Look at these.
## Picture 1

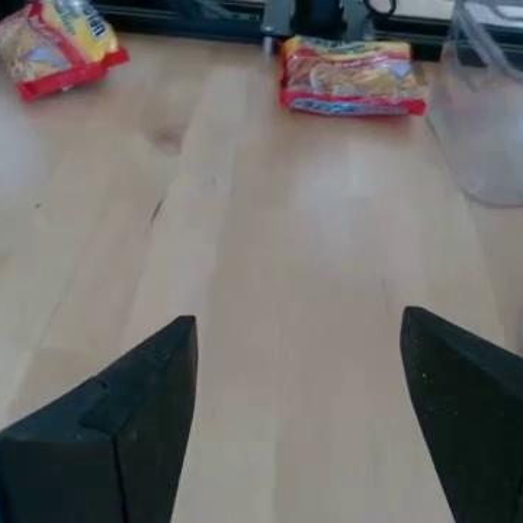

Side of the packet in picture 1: right.
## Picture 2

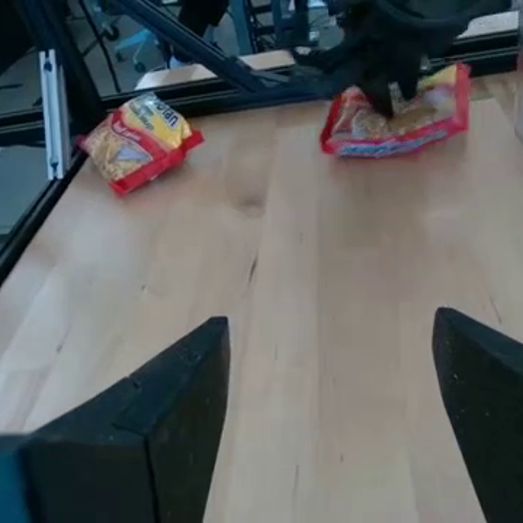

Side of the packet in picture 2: left.
